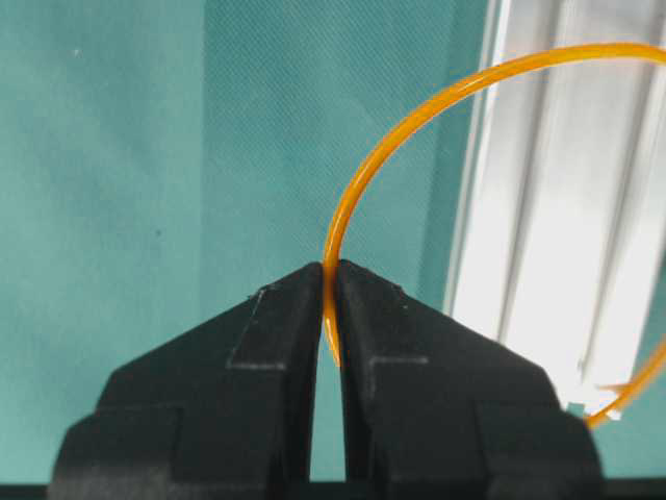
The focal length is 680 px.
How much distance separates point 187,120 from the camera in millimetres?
236

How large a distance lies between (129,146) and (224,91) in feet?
0.132

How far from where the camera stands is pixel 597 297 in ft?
0.763

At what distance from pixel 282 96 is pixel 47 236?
0.104 metres

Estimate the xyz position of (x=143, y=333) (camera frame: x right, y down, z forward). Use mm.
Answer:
(-74, 29, 268)

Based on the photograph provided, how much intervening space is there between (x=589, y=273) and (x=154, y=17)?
0.169 m

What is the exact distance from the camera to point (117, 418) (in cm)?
7.3

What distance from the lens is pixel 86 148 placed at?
24.1cm

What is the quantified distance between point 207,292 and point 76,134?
2.92 inches

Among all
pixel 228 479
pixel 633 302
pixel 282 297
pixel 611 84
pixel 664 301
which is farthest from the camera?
pixel 664 301

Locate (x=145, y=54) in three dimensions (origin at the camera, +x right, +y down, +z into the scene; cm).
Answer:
(-6.2, -7.0, 22.9)

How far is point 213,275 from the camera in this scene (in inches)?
10.19

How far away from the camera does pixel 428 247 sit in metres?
0.250

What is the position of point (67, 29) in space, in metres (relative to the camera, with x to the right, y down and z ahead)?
(-0.088, -0.078, 0.228)

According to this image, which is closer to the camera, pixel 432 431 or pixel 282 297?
pixel 432 431

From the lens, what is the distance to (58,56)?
0.759 ft

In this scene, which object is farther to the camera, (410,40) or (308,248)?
(308,248)

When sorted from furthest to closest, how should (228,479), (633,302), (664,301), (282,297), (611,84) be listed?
1. (664,301)
2. (633,302)
3. (611,84)
4. (282,297)
5. (228,479)

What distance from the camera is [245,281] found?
0.849 feet

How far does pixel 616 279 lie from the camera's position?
227 mm

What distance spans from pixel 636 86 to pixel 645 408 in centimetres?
14.6

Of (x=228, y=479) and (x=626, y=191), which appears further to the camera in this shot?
(x=626, y=191)

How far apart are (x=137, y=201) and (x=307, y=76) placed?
3.04 inches
